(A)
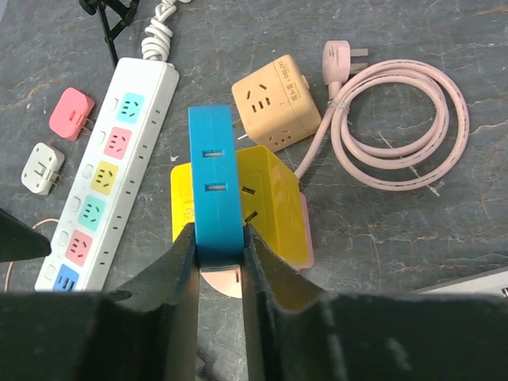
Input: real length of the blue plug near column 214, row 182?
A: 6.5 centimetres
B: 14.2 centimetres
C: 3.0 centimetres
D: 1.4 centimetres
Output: A: 6.5 centimetres
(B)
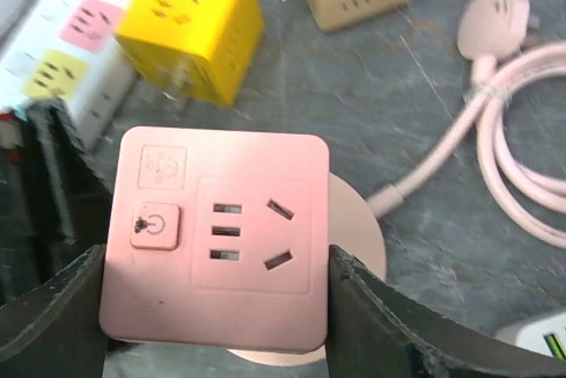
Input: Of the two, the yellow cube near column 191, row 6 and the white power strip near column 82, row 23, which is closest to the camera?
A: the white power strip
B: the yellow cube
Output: B: the yellow cube
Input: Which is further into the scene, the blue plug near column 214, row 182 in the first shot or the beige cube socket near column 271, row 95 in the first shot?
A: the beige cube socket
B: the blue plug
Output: A: the beige cube socket
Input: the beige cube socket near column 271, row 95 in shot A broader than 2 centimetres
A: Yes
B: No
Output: A: Yes
